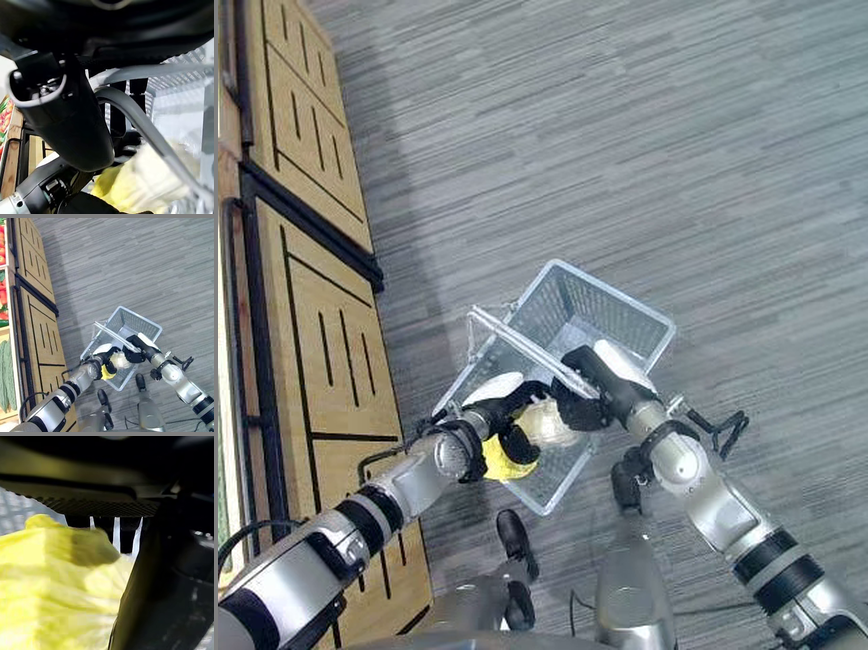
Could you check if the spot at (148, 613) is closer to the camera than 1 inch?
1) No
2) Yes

1)

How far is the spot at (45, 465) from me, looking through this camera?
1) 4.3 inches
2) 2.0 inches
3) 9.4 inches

2)

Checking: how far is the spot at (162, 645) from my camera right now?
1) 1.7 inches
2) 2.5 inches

2)

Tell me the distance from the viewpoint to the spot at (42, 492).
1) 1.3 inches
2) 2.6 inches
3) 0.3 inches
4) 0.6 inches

2)

